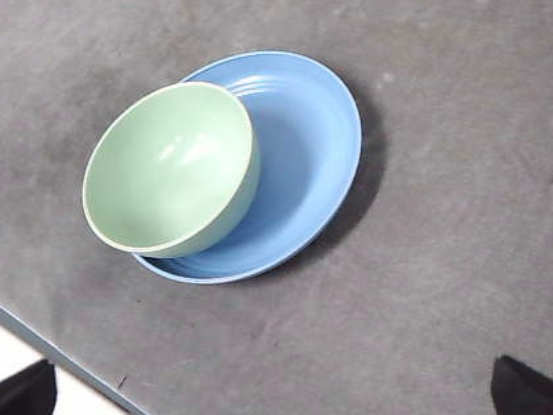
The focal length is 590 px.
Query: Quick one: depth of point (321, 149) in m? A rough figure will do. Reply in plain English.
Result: Roughly 0.43 m from the viewpoint.
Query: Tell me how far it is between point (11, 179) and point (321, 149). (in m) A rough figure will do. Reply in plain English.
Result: I'd say 0.30 m.
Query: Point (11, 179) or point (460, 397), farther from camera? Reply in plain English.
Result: Point (11, 179) is more distant.
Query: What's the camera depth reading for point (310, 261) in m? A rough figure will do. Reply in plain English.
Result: 0.40 m.
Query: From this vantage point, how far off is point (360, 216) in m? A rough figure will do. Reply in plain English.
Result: Around 0.40 m.
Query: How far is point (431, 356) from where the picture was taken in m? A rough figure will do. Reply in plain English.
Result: Maybe 0.34 m.
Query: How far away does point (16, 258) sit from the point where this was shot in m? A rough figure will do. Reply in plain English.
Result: Depth: 0.50 m.
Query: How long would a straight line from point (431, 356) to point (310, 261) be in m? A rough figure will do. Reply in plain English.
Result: Just about 0.10 m.
